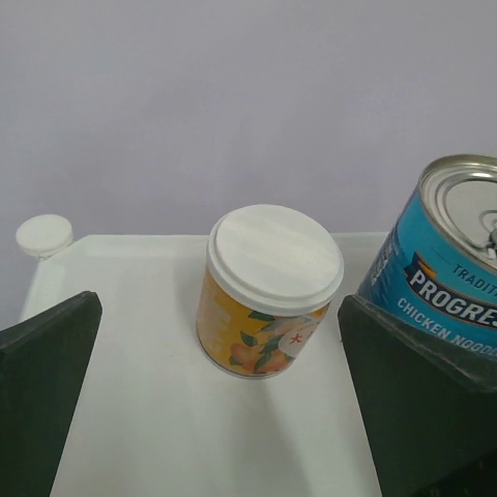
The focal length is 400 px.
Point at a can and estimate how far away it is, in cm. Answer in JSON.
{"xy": [274, 269], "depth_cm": 18.4}
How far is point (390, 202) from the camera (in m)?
0.487
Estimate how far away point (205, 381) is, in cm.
21.5
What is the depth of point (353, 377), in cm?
13.7
